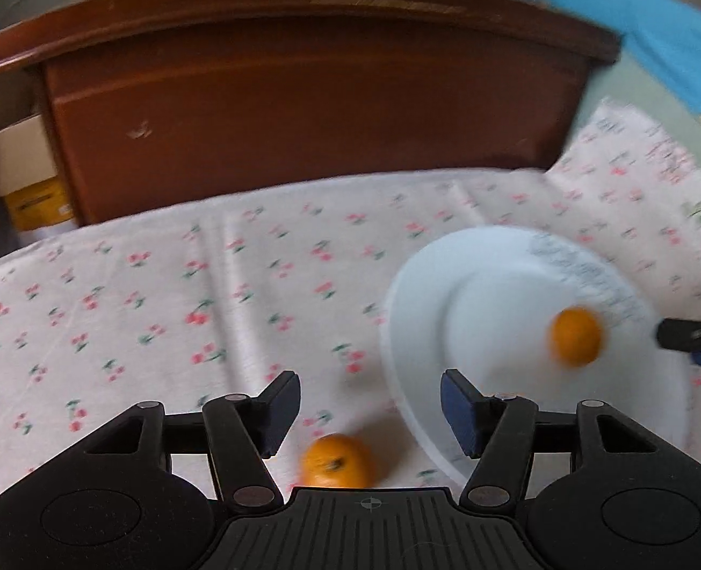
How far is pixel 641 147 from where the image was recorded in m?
0.266

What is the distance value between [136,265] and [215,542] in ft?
0.758

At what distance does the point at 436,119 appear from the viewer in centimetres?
29.4

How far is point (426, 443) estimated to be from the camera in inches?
6.67

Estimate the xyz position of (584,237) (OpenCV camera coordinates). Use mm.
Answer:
(200, -41, 301)

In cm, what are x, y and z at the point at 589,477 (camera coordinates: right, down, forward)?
(4.4, 3.6, 5.8)

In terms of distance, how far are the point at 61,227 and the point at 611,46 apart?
1.967 ft

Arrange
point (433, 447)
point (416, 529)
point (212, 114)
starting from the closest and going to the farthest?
1. point (416, 529)
2. point (433, 447)
3. point (212, 114)

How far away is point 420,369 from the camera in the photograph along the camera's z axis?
197 millimetres

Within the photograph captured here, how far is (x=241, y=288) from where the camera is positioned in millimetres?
234

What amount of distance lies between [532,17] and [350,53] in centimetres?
14.1

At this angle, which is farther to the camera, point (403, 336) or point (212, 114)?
point (212, 114)

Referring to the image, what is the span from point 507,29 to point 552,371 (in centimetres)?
23.6

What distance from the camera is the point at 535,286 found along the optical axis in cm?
24.9

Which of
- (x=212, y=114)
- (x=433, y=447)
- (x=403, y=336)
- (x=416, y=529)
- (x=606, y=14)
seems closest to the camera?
(x=416, y=529)

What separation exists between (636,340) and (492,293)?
10.7 cm

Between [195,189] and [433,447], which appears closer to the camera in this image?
[433,447]

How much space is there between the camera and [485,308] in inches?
9.18

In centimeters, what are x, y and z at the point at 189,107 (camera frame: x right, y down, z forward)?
(-10.6, -11.4, 22.7)

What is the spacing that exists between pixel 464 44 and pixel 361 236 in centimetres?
16.3

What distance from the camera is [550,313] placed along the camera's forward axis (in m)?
0.234

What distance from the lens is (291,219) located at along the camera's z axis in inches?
10.95
